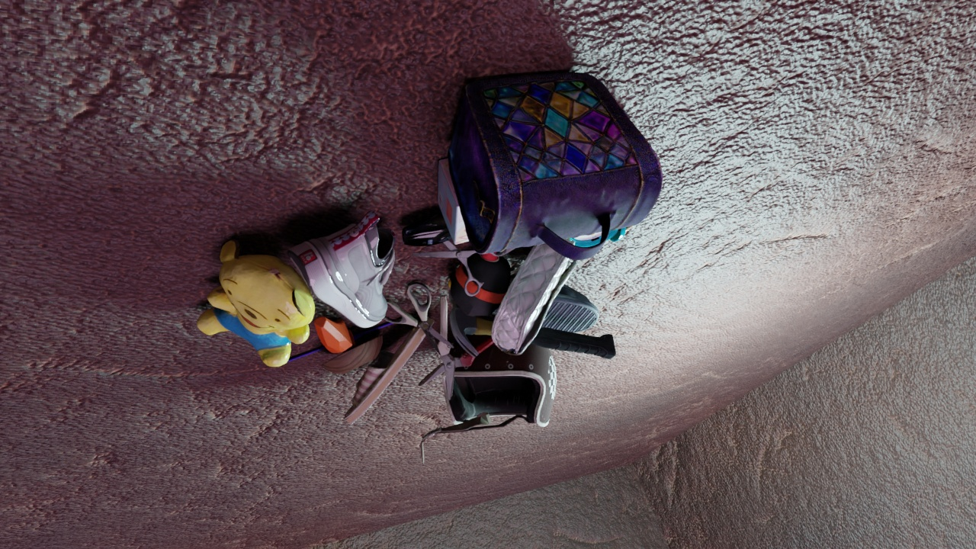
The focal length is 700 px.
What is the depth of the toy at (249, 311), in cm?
94.2
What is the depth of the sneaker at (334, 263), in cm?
98.5
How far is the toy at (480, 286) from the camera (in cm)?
113.2
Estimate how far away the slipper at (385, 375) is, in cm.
129.6
